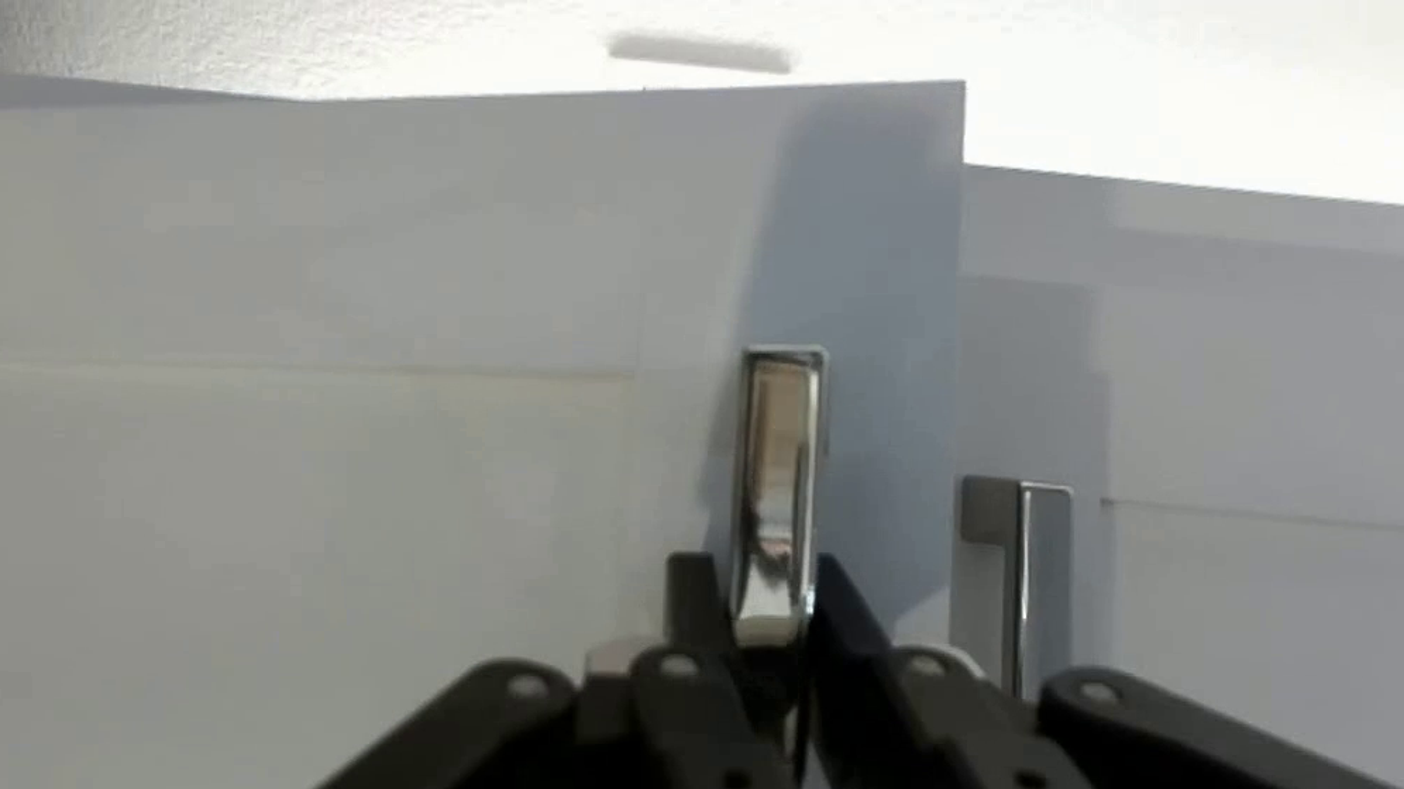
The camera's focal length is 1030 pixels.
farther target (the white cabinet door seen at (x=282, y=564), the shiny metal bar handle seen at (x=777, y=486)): white cabinet door
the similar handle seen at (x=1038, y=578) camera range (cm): 25
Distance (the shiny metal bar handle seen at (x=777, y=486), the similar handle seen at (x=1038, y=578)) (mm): 138
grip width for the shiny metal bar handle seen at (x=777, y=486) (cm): 1
